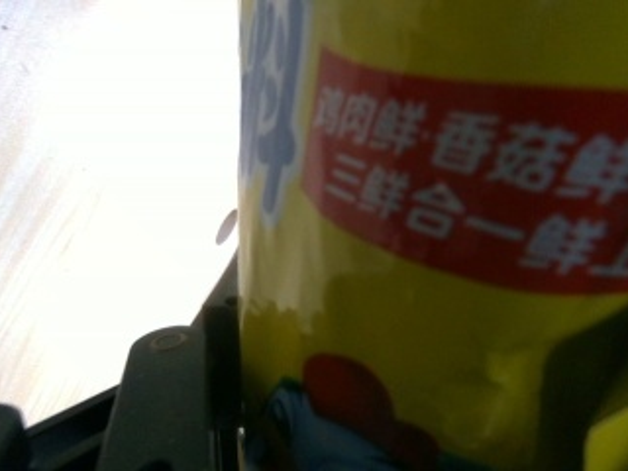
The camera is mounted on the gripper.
The point at (24,261) — depth? No need to be exact.
Answer:
0.26 m
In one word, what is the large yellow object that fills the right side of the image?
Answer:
Package
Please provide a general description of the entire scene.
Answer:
A yellow package bearing white Chinese characters on a red band fills the right side of the view. Black parts of what appears to be a gripper are visible at the lower left. The surface at the upper left is pale and very brightly lit.
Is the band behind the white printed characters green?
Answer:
No, it is red.
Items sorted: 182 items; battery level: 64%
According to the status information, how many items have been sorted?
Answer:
A total of 182 items have been sorted.
